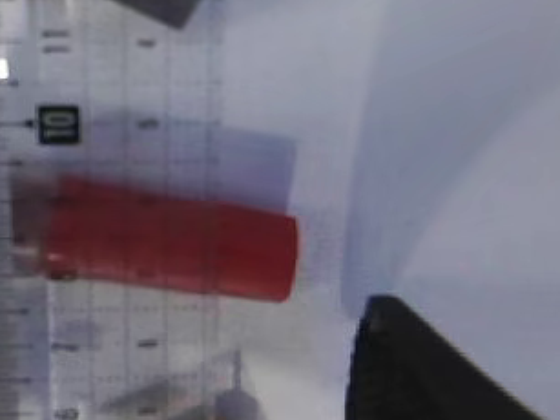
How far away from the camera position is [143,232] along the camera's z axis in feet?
0.384

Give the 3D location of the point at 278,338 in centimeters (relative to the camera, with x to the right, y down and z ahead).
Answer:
(0.0, 1.9, 13.5)

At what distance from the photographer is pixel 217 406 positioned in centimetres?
13.6

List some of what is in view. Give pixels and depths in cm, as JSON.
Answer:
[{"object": "red cap", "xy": [168, 247], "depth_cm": 11.7}]

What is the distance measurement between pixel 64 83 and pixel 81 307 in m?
0.030

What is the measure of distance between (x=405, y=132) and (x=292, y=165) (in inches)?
0.63

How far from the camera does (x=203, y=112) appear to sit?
4.73 inches

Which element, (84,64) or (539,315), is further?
(539,315)

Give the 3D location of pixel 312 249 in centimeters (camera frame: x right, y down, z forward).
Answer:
(0.5, 0.6, 13.0)

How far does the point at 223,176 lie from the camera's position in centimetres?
12.4

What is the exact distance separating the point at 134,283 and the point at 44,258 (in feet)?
0.040

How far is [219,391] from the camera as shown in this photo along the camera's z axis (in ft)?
0.448

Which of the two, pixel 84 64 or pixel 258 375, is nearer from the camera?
pixel 84 64

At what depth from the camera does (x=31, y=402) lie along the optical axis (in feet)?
0.399

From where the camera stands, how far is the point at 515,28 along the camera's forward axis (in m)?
0.123

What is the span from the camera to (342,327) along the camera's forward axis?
136 mm

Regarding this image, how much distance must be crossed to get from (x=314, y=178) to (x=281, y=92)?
0.044 ft
